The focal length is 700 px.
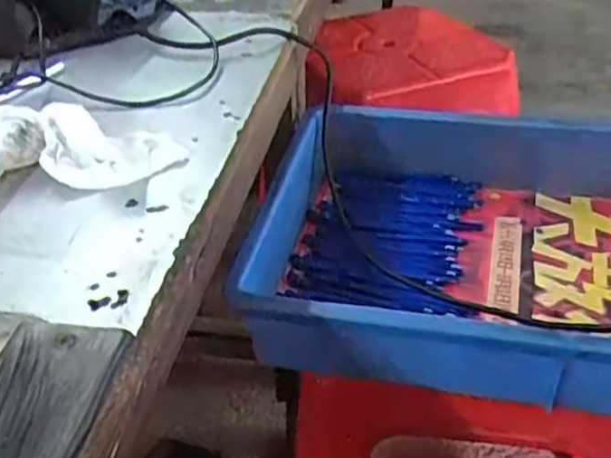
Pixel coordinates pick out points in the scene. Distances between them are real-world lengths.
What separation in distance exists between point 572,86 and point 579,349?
74.00 inches

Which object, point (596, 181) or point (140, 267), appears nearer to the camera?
point (140, 267)

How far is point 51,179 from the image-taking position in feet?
1.334

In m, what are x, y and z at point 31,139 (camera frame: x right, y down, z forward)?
(-0.164, -0.053, 0.417)

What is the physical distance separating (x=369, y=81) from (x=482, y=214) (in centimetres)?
49.0

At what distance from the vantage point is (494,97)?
1012 mm

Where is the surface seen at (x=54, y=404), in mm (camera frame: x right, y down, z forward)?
(-93, 65, 260)

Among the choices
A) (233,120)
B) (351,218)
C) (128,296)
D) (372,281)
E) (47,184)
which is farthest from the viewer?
(351,218)

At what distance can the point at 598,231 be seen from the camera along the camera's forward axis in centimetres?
62.3

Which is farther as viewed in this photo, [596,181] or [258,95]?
[596,181]

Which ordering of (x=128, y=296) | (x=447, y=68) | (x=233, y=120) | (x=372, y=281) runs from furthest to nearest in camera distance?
(x=447, y=68) > (x=372, y=281) > (x=233, y=120) > (x=128, y=296)

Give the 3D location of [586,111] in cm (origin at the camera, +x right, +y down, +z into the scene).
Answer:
(86.9, -36.3, 219.5)

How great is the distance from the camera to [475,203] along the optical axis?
2.176 ft

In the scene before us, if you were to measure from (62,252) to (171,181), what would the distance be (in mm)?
85

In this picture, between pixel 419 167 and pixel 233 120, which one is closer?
pixel 233 120

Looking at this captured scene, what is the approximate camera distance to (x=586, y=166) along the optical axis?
0.671 m

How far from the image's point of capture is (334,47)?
3.521ft

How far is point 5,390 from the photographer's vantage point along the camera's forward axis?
262 mm

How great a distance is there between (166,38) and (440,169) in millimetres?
290

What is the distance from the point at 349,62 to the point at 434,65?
127 millimetres

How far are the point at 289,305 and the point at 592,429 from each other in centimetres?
24.6

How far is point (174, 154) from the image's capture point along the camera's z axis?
44.0cm

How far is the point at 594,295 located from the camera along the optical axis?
560 mm
